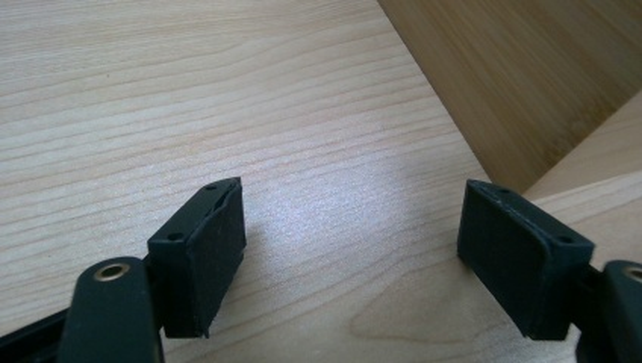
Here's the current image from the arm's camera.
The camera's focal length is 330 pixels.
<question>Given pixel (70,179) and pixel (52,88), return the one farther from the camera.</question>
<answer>pixel (52,88)</answer>
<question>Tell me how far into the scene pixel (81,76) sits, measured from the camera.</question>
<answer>14.0 cm</answer>
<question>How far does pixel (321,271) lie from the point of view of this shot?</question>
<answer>10.1 cm</answer>
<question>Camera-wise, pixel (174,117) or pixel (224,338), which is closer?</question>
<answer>pixel (224,338)</answer>
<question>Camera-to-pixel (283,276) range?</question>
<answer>10.1 cm</answer>
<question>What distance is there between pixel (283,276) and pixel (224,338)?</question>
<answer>2.3 cm</answer>
